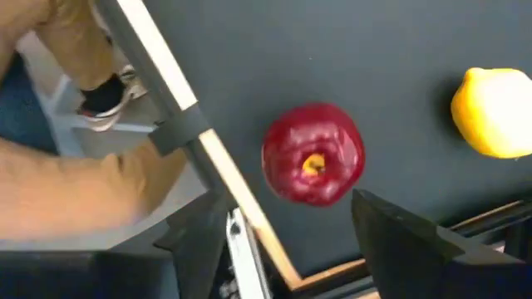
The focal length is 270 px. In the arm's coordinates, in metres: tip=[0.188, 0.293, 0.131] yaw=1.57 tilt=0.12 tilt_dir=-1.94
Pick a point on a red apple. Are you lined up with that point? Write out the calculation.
Red apple: at (312, 146)
Going straight down, the gripper lands at: (296, 155)
Gap right in the picture ~ 0.009 m
Gap up in the picture ~ 0.005 m
Picture right, in the arm's axes = (cos(yaw), sin(yaw)) = (cos(1.57), sin(1.57)) = (0.001, 1.000)
Picture up, in the arm's axes = (-sin(yaw), cos(yaw)) = (-1.000, 0.001)
Move = gap right * picture right + gap up * picture up = 0.009 * (0.001, 1.000) + 0.005 * (-1.000, 0.001) = (-0.005, 0.009) m
Goal = tip + move = (0.188, 0.293) + (-0.005, 0.009) = (0.183, 0.302) m
Length of the move = sqrt((-0.005)**2 + 0.009**2) = 0.010 m
Lined up (within 0.02 m)? 0.010 < 0.02, so yes
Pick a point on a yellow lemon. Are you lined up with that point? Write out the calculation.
Yellow lemon: at (492, 100)
Going straight down, the gripper lands at: (296, 155)
Gap right in the picture ~ 0.130 m
Gap up in the picture ~ 0.029 m
Picture right, in the arm's axes = (cos(yaw), sin(yaw)) = (cos(1.57), sin(1.57)) = (0.001, 1.000)
Picture up, in the arm's axes = (-sin(yaw), cos(yaw)) = (-1.000, 0.001)
Move = gap right * picture right + gap up * picture up = 0.130 * (0.001, 1.000) + 0.029 * (-1.000, 0.001) = (-0.029, 0.130) m
Goal = tip + move = (0.188, 0.293) + (-0.029, 0.130) = (0.159, 0.423) m
Length of the move = sqrt((-0.029)**2 + 0.130**2) = 0.133 m
Lined up (within 0.02 m)? 0.133 >= 0.02, so no
